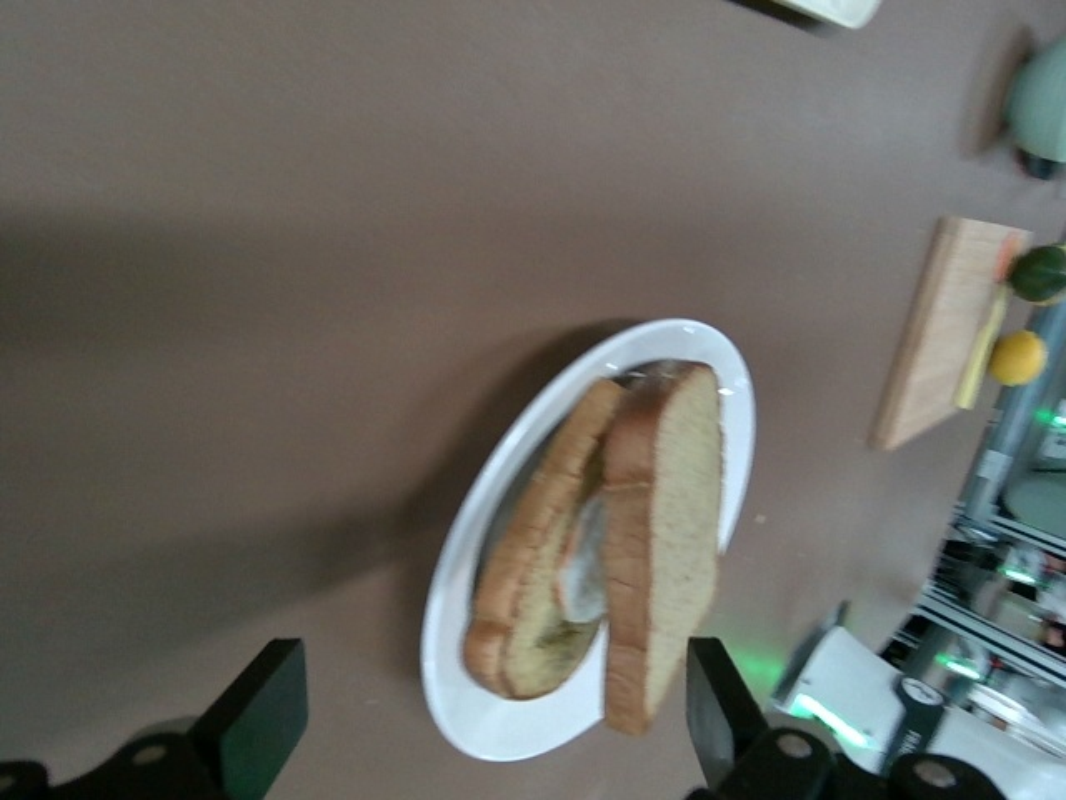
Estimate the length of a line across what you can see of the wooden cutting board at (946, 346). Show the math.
Real size ≈ 22.9 cm
Endpoints: (917, 435), (987, 224)
Apparent size = √((987 - 917)² + (435 - 224)²) = 222 px
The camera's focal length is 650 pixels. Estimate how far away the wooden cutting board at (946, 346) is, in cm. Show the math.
Depth = focal length · real size / apparent size = 650 · 22.9 / 222 = 67.0 cm
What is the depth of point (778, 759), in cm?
10.0
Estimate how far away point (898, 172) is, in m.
0.467
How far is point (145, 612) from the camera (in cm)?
18.4
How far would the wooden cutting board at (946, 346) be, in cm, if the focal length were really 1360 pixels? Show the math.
Depth = focal length · real size / apparent size = 1360 · 22.9 / 222 = 140.3 cm
